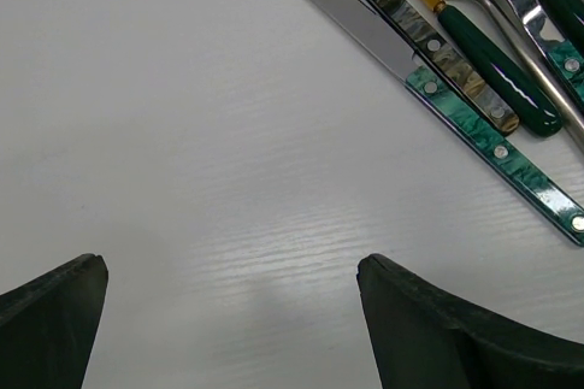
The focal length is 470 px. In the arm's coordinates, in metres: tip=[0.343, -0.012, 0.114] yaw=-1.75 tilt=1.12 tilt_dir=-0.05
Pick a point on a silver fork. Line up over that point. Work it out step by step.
Silver fork: pixel (515, 5)
Spot straight below the gripper: (286, 280)
Offset right in the image: about 0.117 m
Offset up in the image: about 0.127 m
Image right, in the arm's axes = (cos(yaw), sin(yaw)) = (cos(-1.75), sin(-1.75)) = (-0.178, -0.984)
Image up, in the arm's axes = (-sin(yaw), cos(yaw)) = (0.984, -0.178)
Move = offset right * image right + offset up * image up = 0.117 * (-0.178, -0.984) + 0.127 * (0.984, -0.178) = (0.104, -0.138) m
Goal = tip + move = (0.343, -0.012) + (0.104, -0.138) = (0.447, -0.150) m
Length of the move = sqrt(0.104^2 + (-0.138)^2) = 0.173 m
Lined up before the move (within 0.02 m)? 0.173 >= 0.02, so no
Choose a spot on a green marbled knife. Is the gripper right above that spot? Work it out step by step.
Green marbled knife: pixel (497, 149)
Spot straight below the gripper: (286, 280)
Offset right in the image: about 0.105 m
Offset up in the image: about 0.059 m
Image right, in the arm's axes = (cos(yaw), sin(yaw)) = (cos(-1.75), sin(-1.75)) = (-0.178, -0.984)
Image up, in the arm's axes = (-sin(yaw), cos(yaw)) = (0.984, -0.178)
Move = offset right * image right + offset up * image up = 0.105 * (-0.178, -0.984) + 0.059 * (0.984, -0.178) = (0.039, -0.114) m
Goal = tip + move = (0.343, -0.012) + (0.039, -0.114) = (0.382, -0.126) m
Length of the move = sqrt(0.039^2 + (-0.114)^2) = 0.120 m
Lined up (within 0.02 m)? 0.120 >= 0.02, so no
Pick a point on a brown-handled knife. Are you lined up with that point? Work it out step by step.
Brown-handled knife: pixel (437, 47)
Spot straight below the gripper: (286, 280)
Offset right in the image: about 0.082 m
Offset up in the image: about 0.113 m
Image right, in the arm's axes = (cos(yaw), sin(yaw)) = (cos(-1.75), sin(-1.75)) = (-0.178, -0.984)
Image up, in the arm's axes = (-sin(yaw), cos(yaw)) = (0.984, -0.178)
Move = offset right * image right + offset up * image up = 0.082 * (-0.178, -0.984) + 0.113 * (0.984, -0.178) = (0.097, -0.101) m
Goal = tip + move = (0.343, -0.012) + (0.097, -0.101) = (0.440, -0.113) m
Length of the move = sqrt(0.097^2 + (-0.101)^2) = 0.140 m
Lined up (within 0.02 m)? 0.140 >= 0.02, so no
